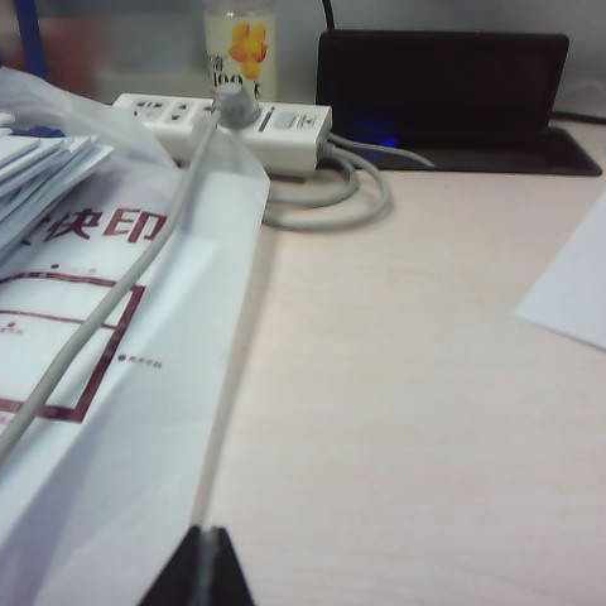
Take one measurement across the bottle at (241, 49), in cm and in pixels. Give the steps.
Actual span ≈ 5.9 cm
Endpoints: (207, 51), (274, 49)
Span in pixels = √((274 − 207)² + (51 − 49)²) = 67 px
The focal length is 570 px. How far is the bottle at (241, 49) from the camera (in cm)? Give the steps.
Distance = focal length × actual span / span in pixels = 570 × 5.9 / 67 = 50.2 cm
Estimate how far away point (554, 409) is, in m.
0.280
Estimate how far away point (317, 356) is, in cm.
31.1
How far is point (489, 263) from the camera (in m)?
0.382
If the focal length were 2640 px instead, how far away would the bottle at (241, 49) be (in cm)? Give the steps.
Distance = focal length × actual span / span in pixels = 2640 × 5.9 / 67 = 232.5 cm
